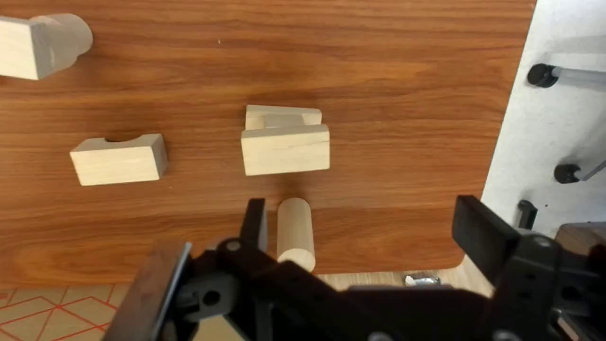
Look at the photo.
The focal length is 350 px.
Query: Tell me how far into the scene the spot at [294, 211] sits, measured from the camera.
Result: 30.4 centimeters
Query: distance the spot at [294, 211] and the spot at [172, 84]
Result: 14.4 centimeters
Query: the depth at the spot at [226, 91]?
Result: 27.7 centimeters
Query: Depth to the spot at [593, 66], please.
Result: 109.1 centimeters
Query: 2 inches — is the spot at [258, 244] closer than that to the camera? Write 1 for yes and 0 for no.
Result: 0
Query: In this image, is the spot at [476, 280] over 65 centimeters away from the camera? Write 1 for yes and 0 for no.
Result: 0
